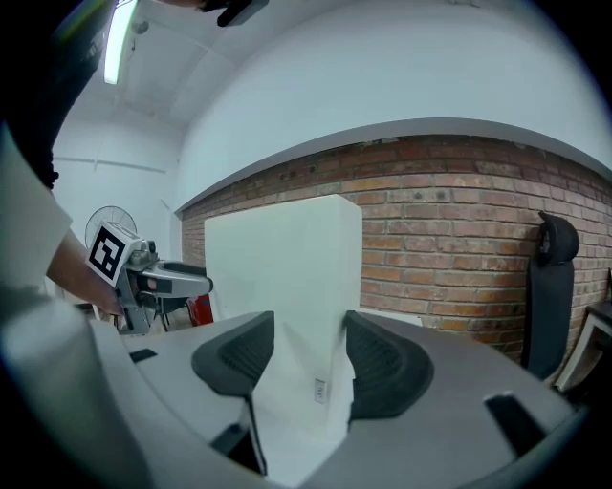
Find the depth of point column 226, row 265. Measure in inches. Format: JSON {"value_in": 5.7}
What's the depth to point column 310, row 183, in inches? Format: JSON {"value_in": 26.6}
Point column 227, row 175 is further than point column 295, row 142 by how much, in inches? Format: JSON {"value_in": 11.4}
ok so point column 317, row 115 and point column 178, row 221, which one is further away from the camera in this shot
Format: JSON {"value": "point column 178, row 221"}
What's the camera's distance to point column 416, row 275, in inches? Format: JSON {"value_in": 17.5}
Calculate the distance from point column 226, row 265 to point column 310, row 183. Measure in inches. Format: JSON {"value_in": 24.6}
